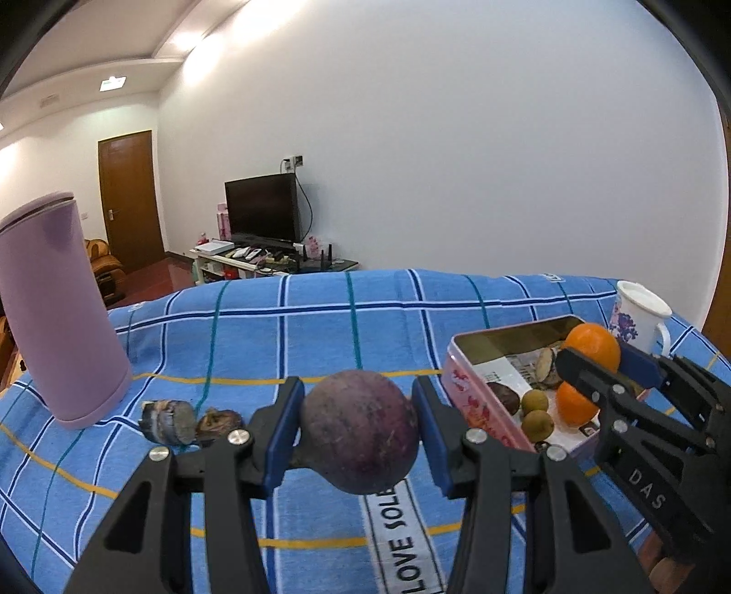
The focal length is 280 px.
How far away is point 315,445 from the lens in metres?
0.088

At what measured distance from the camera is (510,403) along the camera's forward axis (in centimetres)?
19.8

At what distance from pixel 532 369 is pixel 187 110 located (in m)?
3.580

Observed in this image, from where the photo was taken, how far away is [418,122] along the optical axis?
1083 mm

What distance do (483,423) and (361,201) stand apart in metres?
1.439

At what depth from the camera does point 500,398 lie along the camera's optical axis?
200mm

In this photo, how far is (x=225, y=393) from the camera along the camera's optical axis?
241mm

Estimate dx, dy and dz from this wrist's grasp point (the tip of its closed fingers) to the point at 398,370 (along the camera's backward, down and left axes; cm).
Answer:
(-14.2, 2.3, -4.0)

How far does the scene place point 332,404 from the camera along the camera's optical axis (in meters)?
0.091

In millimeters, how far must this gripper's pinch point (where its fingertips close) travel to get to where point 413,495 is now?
99

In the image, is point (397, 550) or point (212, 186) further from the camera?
point (212, 186)

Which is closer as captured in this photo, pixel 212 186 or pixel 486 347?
pixel 486 347

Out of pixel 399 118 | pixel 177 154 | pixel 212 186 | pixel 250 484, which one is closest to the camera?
pixel 250 484

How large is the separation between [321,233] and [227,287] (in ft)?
4.739

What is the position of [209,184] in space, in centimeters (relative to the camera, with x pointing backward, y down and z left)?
(-223.7, -124.5, 144.8)

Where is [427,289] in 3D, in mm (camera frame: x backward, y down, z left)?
(-322, -28, -82)

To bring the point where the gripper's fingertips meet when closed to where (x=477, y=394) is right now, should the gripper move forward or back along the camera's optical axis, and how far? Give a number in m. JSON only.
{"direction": "forward", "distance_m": 0.065}

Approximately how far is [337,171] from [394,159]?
365 mm

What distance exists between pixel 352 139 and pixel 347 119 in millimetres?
130

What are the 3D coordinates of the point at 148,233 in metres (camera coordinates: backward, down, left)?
(-3.153, -1.173, 3.083)

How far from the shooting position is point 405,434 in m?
0.088

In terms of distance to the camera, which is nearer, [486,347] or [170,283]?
[486,347]

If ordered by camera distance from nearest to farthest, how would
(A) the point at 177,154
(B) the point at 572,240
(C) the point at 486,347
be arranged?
(C) the point at 486,347 < (B) the point at 572,240 < (A) the point at 177,154

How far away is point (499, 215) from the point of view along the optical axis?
3.512ft

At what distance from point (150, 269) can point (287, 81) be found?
10.647 ft

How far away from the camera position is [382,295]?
0.315 metres

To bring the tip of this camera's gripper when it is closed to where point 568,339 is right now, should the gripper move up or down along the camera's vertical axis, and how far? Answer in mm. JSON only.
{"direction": "up", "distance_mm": 19}
